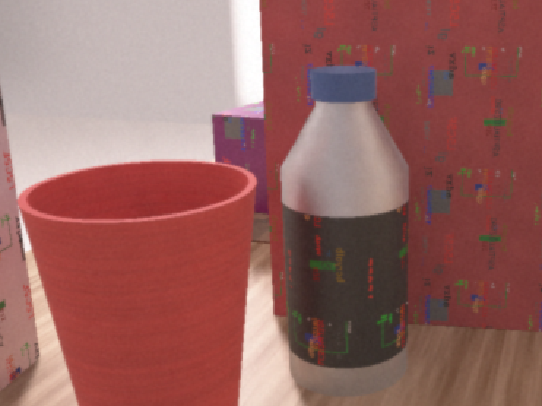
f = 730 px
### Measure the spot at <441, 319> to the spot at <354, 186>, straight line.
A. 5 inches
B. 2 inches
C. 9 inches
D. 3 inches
A

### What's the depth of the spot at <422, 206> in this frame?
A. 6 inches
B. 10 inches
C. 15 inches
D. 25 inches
C

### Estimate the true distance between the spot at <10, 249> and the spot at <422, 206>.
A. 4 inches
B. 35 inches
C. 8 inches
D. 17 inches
C

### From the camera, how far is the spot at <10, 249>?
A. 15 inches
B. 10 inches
A

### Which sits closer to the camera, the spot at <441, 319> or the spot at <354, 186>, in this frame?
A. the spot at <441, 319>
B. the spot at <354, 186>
B

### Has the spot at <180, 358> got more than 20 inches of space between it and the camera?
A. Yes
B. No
B

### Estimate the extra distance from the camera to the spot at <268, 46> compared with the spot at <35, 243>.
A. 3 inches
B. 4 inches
B

